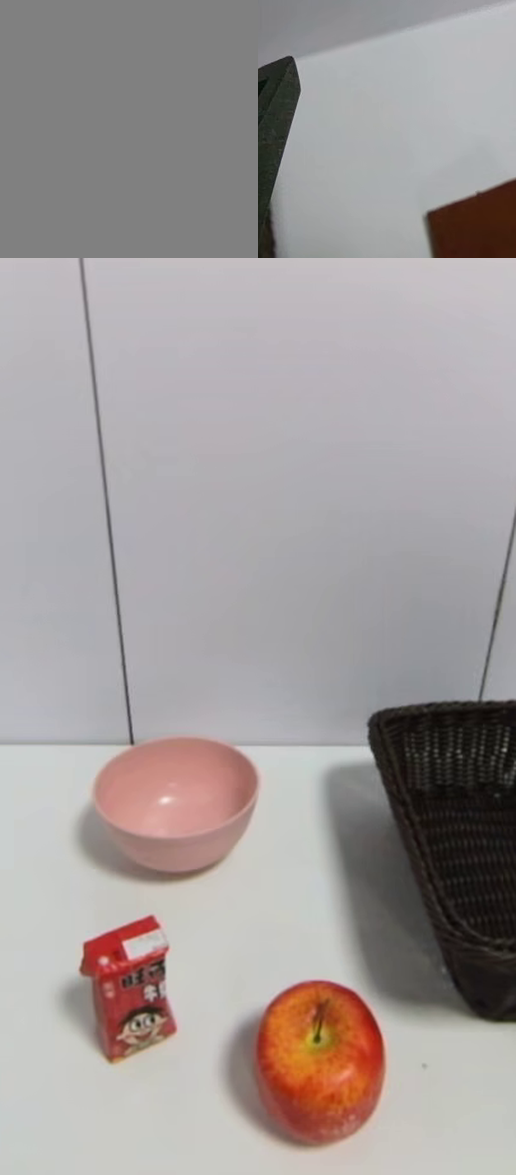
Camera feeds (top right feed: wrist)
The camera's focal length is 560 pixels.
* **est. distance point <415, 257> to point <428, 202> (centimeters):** 4.6
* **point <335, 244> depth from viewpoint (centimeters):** 44.9
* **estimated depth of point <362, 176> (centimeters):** 48.0
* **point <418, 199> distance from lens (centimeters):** 45.8
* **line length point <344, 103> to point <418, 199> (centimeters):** 12.7
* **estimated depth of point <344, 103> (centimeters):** 52.9
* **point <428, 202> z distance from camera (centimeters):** 45.4
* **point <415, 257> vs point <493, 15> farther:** point <493, 15>
